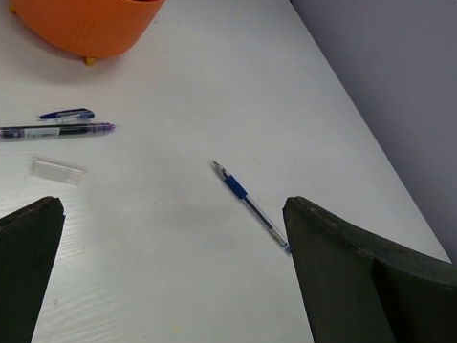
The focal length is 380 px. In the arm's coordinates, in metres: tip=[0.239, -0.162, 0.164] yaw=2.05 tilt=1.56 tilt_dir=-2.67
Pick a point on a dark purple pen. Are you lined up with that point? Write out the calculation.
Dark purple pen: at (10, 133)
Spot straight below the gripper: (55, 307)
Gap right in the image ~ -0.065 m
Gap up in the image ~ 0.123 m
Image right, in the arm's axes = (cos(yaw), sin(yaw)) = (cos(2.05), sin(2.05)) = (-0.461, 0.887)
Image up, in the arm's axes = (-sin(yaw), cos(yaw)) = (-0.887, -0.461)
Move = gap right * image right + gap up * image up = -0.065 * (-0.461, 0.887) + 0.123 * (-0.887, -0.461) = (-0.079, -0.114) m
Target = tip + move = (0.239, -0.162) + (-0.079, -0.114) = (0.160, -0.276) m
Length of the move = sqrt((-0.079)**2 + (-0.114)**2) = 0.139 m
Lined up (within 0.02 m)? 0.139 >= 0.02, so no
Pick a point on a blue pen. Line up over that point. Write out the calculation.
Blue pen: at (228, 179)
Spot straight below the gripper: (55, 307)
Gap right in the image ~ 0.157 m
Gap up in the image ~ 0.163 m
Image right, in the arm's axes = (cos(yaw), sin(yaw)) = (cos(2.05), sin(2.05)) = (-0.461, 0.887)
Image up, in the arm's axes = (-sin(yaw), cos(yaw)) = (-0.887, -0.461)
Move = gap right * image right + gap up * image up = 0.157 * (-0.461, 0.887) + 0.163 * (-0.887, -0.461) = (-0.217, 0.064) m
Target = tip + move = (0.239, -0.162) + (-0.217, 0.064) = (0.022, -0.098) m
Length of the move = sqrt((-0.217)**2 + 0.064**2) = 0.226 m
Lined up before the move (within 0.02 m)? 0.226 >= 0.02, so no
